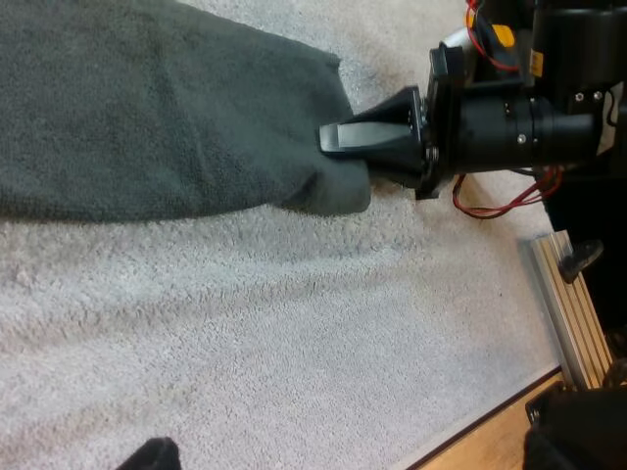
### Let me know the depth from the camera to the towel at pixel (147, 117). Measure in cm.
About 29.2 cm from the camera.

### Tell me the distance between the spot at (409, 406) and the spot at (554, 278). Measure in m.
roughly 0.187 m

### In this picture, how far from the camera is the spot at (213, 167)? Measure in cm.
Maybe 30.8 cm.

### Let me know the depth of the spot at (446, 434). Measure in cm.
About 39.0 cm.

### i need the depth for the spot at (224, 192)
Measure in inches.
Roughly 12.3 in.

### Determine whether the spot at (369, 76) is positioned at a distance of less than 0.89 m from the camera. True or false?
true

